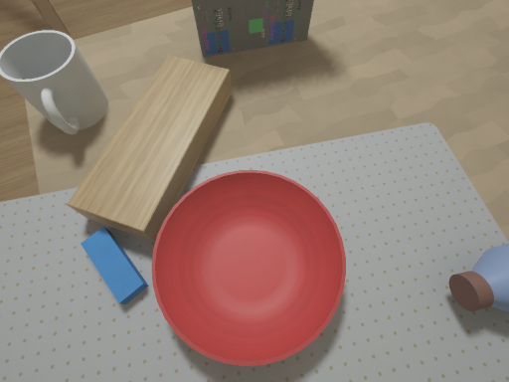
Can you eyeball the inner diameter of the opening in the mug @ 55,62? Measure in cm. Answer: 7
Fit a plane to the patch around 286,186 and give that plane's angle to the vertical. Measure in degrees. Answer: 32
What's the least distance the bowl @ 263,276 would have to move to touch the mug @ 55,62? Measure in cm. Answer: 15
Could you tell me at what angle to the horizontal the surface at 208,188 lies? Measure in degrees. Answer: 58
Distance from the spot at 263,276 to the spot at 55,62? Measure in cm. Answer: 35
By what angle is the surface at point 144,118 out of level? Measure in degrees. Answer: 0
